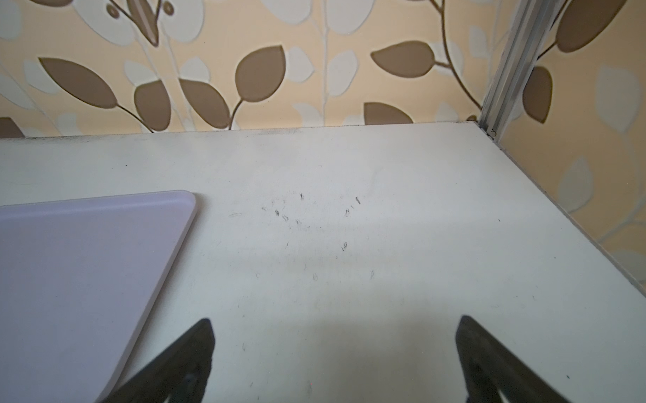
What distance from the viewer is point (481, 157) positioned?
344 millimetres

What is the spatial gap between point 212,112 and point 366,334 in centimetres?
47.2

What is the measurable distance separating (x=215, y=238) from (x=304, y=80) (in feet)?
1.049

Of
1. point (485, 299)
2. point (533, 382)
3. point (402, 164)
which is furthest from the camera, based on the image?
point (402, 164)

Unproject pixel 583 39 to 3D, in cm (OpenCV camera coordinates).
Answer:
(31.6, -18.3, 27.5)

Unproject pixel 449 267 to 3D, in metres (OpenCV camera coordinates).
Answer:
(0.118, 0.057, 0.218)

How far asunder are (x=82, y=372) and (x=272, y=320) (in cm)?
13.5

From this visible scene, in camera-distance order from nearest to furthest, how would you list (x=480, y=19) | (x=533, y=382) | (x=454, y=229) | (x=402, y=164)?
(x=533, y=382), (x=454, y=229), (x=402, y=164), (x=480, y=19)

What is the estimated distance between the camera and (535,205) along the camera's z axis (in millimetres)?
269

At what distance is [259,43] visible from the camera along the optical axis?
0.408 meters

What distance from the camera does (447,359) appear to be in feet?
0.546

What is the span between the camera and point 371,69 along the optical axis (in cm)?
42.7

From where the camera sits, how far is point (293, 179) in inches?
13.01

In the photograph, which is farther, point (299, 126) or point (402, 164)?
point (299, 126)

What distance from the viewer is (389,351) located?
0.173m

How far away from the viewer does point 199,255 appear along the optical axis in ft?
0.810

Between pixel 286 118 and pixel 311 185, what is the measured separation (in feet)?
0.731

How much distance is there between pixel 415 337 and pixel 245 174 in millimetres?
282

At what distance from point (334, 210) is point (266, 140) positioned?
0.698 ft

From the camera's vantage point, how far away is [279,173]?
0.344 meters

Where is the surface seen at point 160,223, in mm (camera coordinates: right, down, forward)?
(-189, 24, 281)

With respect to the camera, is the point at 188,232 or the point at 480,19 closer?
the point at 188,232

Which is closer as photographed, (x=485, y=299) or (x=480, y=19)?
(x=485, y=299)
